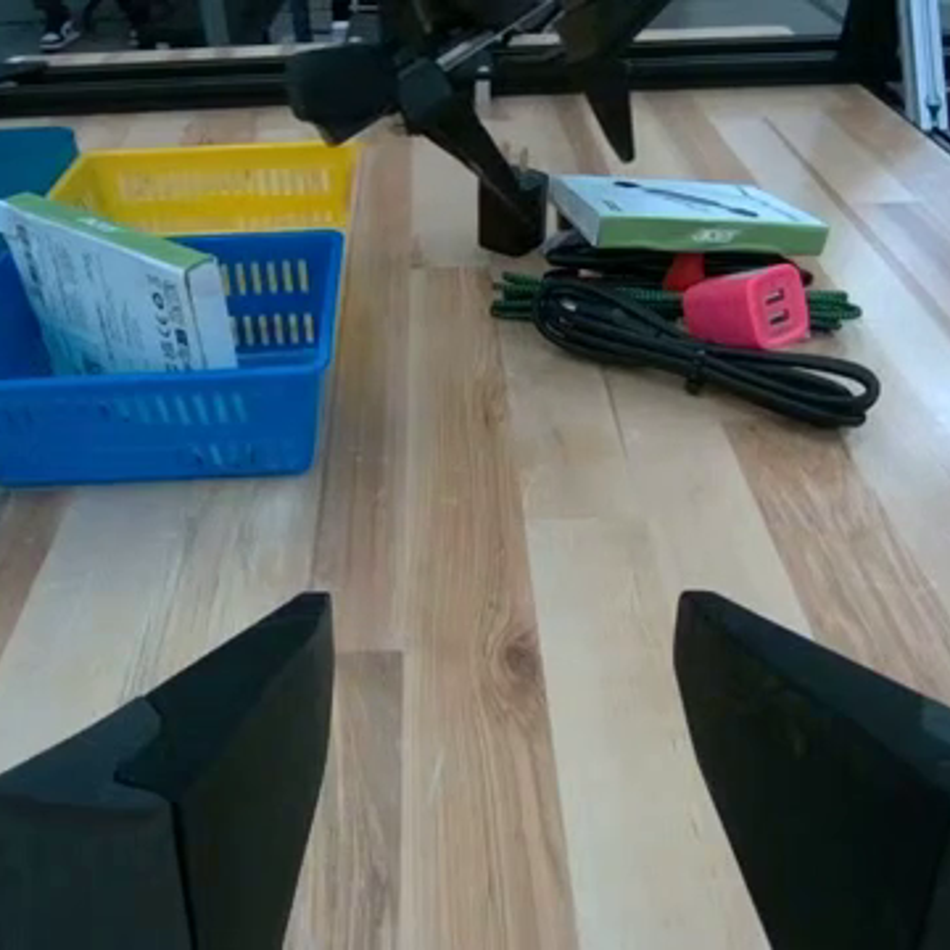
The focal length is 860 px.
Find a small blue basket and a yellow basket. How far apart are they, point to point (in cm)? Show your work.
Small blue basket: pixel (127, 426), depth ≈ 31.4 cm
Yellow basket: pixel (204, 188), depth ≈ 47.6 cm
Offset across the image ≈ 14.4 cm
Depth offset = 47.6 - 31.4 = 16.2 cm
Straight-line distance = √(offset across the image² + depth offset²) = √(14.4² + 16.2²) = 21.7 cm
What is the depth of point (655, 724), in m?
0.255
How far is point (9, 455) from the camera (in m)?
0.323
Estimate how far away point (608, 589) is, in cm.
29.5
